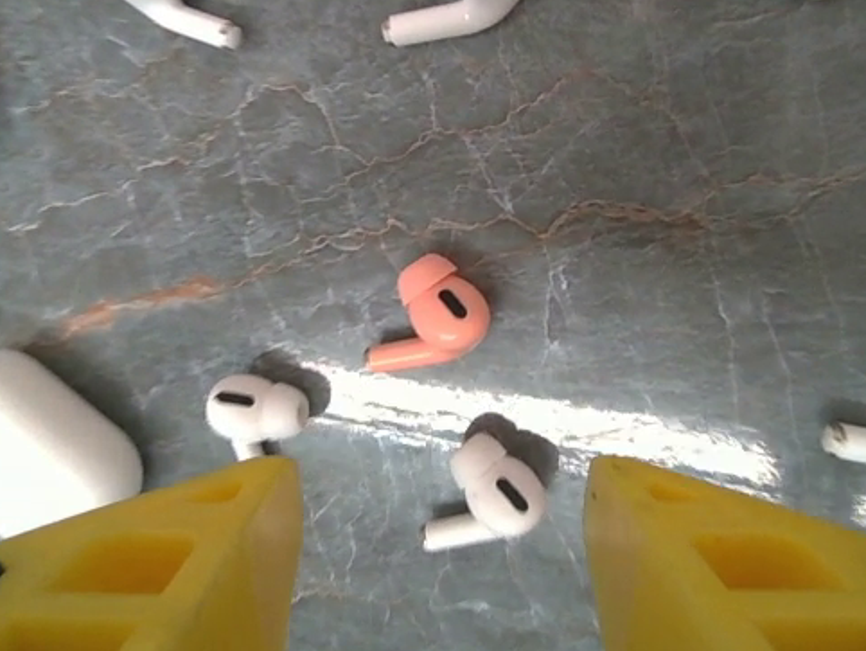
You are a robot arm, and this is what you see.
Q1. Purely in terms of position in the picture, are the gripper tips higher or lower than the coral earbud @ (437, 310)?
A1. lower

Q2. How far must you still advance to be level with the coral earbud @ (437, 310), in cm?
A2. 4.9

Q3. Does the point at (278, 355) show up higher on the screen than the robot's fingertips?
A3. yes

